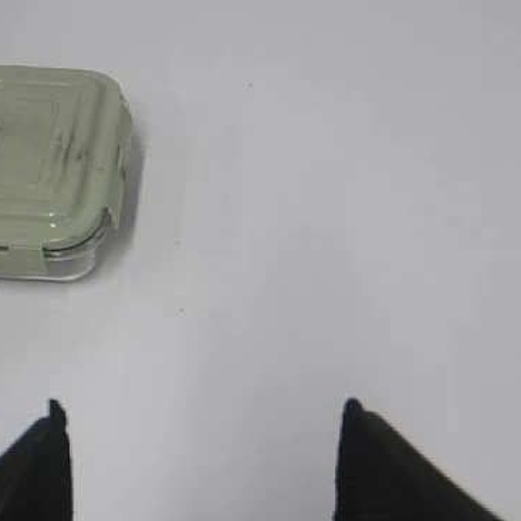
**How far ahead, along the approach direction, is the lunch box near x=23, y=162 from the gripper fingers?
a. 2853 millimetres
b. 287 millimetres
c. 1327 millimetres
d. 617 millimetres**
b

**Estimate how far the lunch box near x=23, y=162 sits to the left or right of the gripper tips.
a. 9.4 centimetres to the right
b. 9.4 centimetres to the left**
b

